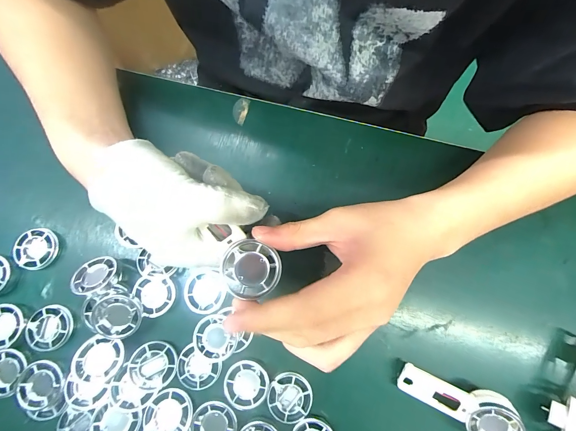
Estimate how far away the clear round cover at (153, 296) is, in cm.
26.2
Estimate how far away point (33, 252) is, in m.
0.27
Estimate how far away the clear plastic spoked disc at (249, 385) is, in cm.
25.0
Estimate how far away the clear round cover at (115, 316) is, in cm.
25.0
